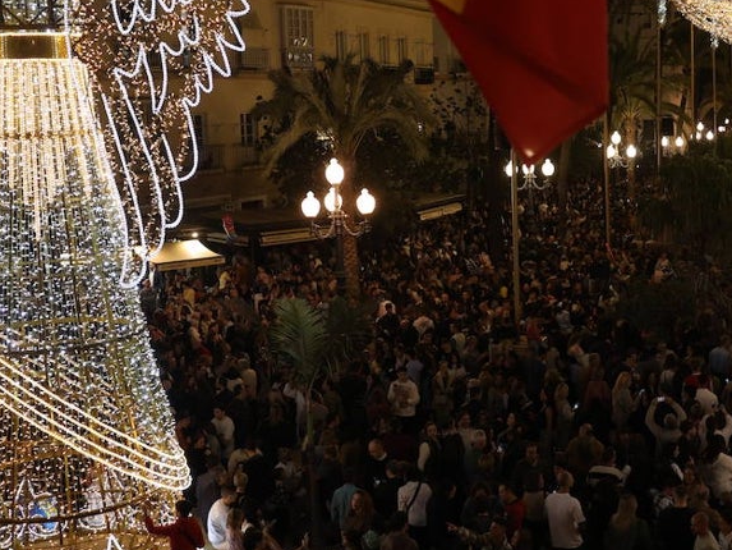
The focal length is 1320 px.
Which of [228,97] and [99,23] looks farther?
[228,97]

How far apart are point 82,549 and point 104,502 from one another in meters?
0.44

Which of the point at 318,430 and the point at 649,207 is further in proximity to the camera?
the point at 649,207

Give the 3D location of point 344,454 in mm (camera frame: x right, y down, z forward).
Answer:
(-202, 1704, 12674)

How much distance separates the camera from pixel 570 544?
418 inches

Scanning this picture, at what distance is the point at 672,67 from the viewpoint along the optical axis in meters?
47.2

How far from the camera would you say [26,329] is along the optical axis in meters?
11.3

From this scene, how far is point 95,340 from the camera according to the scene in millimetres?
11465

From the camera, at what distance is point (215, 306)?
22483 millimetres

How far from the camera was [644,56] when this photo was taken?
39785 mm

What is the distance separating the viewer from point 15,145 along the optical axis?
36.6 feet

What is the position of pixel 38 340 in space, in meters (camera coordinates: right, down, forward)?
(-2.74, 0.55, 11.29)

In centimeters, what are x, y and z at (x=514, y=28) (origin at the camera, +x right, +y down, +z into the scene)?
(35, -58, 311)

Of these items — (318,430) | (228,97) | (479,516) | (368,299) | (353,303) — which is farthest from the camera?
(228,97)

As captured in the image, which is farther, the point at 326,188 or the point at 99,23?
the point at 326,188

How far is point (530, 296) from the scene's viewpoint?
72.8ft

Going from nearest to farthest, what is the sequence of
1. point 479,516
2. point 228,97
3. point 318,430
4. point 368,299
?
point 479,516 → point 318,430 → point 368,299 → point 228,97

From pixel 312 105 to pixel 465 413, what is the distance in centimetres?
1422

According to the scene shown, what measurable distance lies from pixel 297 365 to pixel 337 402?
2.13 feet

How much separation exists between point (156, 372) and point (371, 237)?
65.0 ft

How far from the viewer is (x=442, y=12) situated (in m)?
3.07

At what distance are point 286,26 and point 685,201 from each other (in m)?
21.2

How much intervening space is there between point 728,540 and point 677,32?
4194cm
